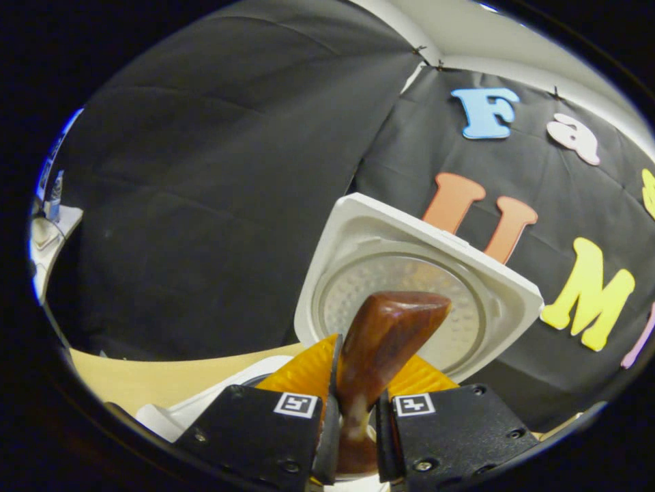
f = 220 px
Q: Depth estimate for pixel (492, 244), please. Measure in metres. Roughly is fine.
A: 0.45
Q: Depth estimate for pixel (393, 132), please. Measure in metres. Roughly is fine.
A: 0.62
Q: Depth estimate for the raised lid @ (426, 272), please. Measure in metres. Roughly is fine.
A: 0.20
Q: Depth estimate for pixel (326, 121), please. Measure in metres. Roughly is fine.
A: 0.64
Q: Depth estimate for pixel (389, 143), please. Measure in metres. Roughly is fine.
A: 0.63
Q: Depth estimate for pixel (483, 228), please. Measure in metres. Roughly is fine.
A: 0.47
